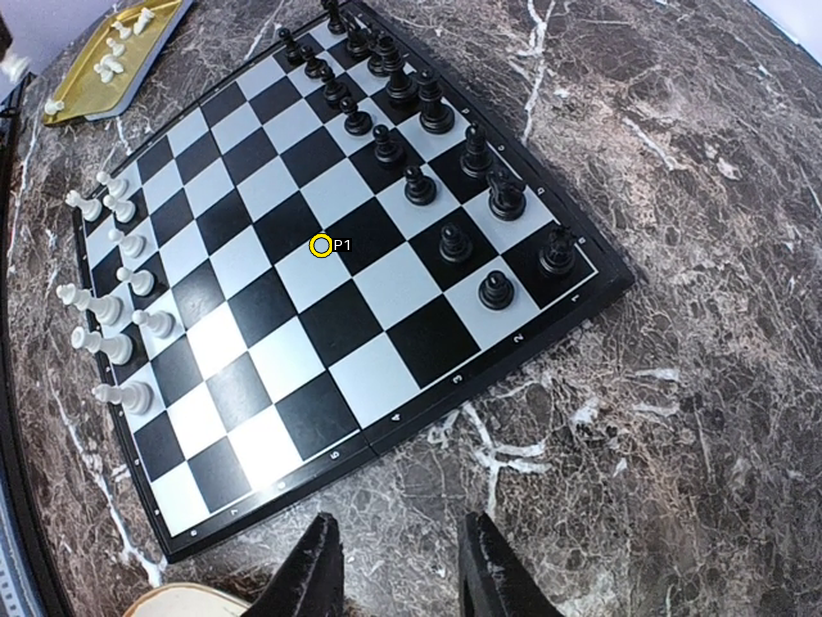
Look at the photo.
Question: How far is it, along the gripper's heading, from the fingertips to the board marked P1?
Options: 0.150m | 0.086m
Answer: 0.150m

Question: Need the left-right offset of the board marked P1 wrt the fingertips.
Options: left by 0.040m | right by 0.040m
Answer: left by 0.040m

